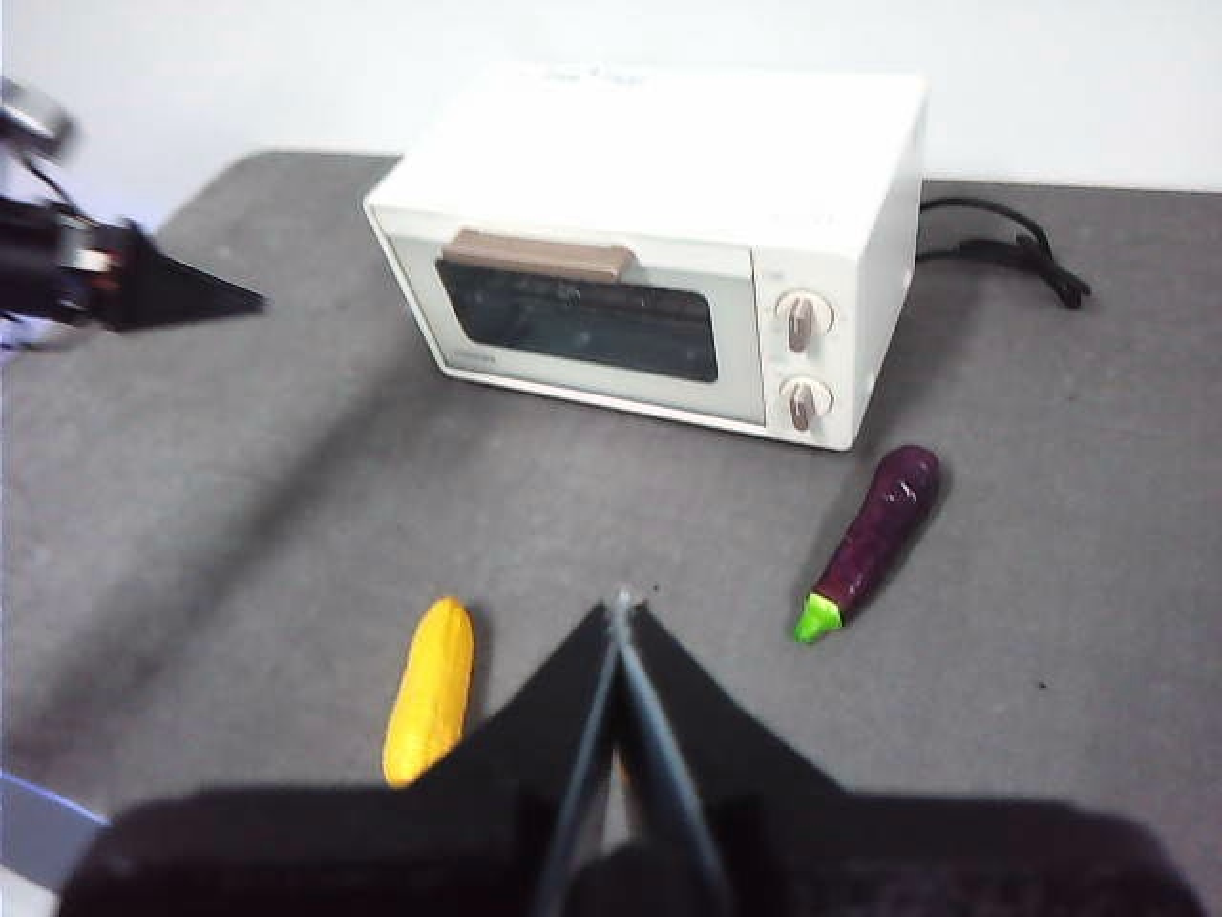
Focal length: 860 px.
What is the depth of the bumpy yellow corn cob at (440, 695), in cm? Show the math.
Real span ≈ 4.3 cm
Opposite edges: (399, 687), (467, 700)
Span in pixels = √((467 - 399)² + (700 - 687)²) = 69 px
Depth = focal length × real span / span in pixels = 860 × 4.3 / 69 = 53.6 cm
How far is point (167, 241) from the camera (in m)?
1.03
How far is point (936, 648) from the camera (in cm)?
54.4
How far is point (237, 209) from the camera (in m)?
1.05
